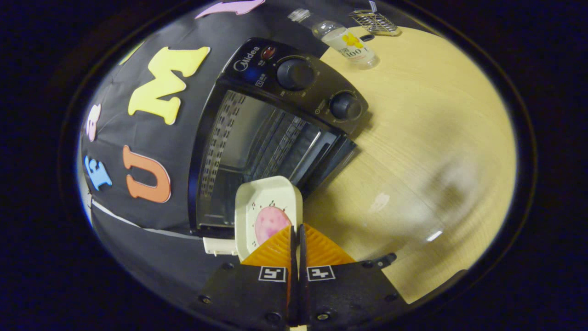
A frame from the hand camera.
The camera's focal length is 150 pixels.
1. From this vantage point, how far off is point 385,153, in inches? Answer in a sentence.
Measured from the camera, point 385,153 is 6.5 inches away.
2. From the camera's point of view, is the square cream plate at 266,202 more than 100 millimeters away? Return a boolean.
True
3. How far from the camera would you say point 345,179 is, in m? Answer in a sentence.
The camera is separated from point 345,179 by 0.207 meters.
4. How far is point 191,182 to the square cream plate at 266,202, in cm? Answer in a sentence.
The distance of point 191,182 from the square cream plate at 266,202 is about 11.0 centimeters.
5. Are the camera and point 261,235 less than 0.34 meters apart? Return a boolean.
True
